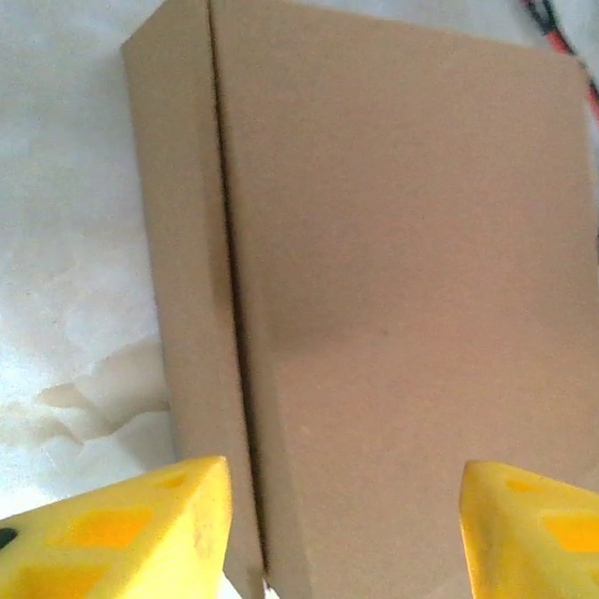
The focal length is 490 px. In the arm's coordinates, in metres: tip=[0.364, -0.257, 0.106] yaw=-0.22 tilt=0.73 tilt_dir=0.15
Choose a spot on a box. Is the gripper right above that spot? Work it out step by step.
Box: at (409, 194)
Spot straight below the gripper: (273, 432)
Error right in the image ≈ 0.043 m
Error up in the image ≈ 0.054 m
Image right, in the arm's axes = (cos(yaw), sin(yaw)) = (cos(-0.22), sin(-0.22)) = (0.976, -0.218)
Image up, in the arm's axes = (-sin(yaw), cos(yaw)) = (0.218, 0.976)
Move = error right × image right + error up × image up = 0.043 × (0.976, -0.218) + 0.054 × (0.218, 0.976) = (0.054, 0.043) m
Target = tip + move = (0.364, -0.257) + (0.054, 0.043) = (0.418, -0.214) m
Distance to move = √(0.054² + 0.043²) = 0.069 m
Lined up (within 0.02 m)? 0.069 ≥ 0.02, so no
